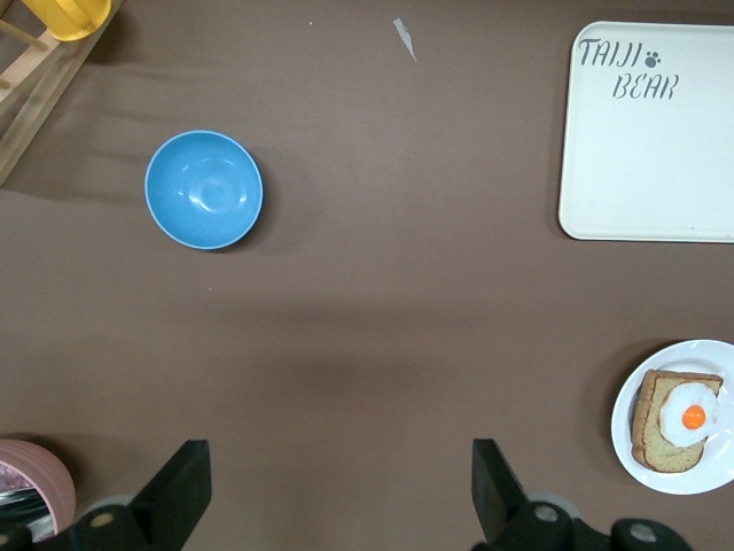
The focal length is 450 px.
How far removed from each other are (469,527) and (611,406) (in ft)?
0.869

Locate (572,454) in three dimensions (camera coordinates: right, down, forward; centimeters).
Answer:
(28.6, 24.5, 62.4)

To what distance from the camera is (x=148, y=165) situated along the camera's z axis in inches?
19.76

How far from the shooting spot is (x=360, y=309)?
58.6cm

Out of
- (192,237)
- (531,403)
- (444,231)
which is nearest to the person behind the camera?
(192,237)

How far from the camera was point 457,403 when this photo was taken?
608mm

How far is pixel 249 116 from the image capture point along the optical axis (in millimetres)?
546

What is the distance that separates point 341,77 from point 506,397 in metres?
0.471

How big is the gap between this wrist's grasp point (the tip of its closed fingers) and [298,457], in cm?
49.1

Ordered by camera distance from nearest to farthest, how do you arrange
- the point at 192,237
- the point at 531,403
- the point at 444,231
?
1. the point at 192,237
2. the point at 444,231
3. the point at 531,403

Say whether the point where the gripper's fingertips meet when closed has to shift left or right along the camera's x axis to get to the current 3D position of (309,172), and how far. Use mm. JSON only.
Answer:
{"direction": "left", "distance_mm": 67}

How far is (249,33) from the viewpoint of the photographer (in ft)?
1.747

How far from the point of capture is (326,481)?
0.618 m

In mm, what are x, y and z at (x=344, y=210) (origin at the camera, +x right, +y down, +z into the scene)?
(-33, -89, 567)

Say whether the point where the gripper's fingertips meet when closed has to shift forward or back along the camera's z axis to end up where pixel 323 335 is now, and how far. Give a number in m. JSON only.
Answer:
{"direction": "forward", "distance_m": 0.425}

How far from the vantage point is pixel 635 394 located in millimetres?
593

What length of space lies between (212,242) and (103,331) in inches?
7.91

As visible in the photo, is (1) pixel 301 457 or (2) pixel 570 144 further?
(1) pixel 301 457

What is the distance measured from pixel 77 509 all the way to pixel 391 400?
0.464 meters

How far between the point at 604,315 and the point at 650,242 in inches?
4.42

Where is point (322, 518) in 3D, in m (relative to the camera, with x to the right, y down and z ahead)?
(-0.068, 0.336, 0.626)

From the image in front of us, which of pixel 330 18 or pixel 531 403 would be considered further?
pixel 531 403

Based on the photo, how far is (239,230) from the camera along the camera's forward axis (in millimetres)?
539

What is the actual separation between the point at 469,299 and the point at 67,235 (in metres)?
0.524

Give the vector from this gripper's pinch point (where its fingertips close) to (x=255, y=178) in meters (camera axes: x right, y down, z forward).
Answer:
(-0.127, -0.183, 0.361)

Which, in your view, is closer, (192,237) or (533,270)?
(192,237)

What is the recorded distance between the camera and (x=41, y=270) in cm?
56.6
